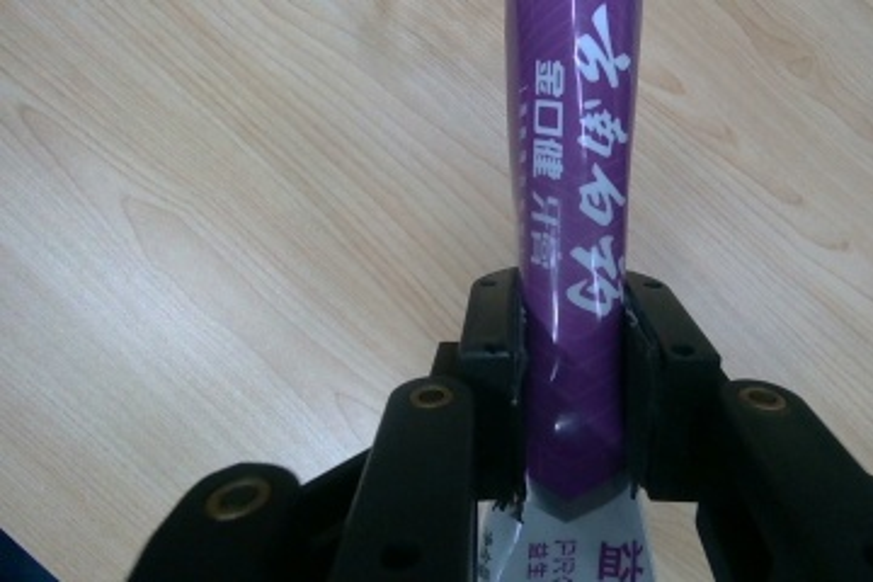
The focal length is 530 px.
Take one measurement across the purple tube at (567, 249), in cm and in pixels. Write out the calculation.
Actual size ≈ 1.8 cm
Edges: (520, 249), (624, 249)
Apparent size = 624 − 520 = 104 px
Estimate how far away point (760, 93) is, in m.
0.273
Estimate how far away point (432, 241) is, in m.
0.246
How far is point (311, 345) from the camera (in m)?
0.235
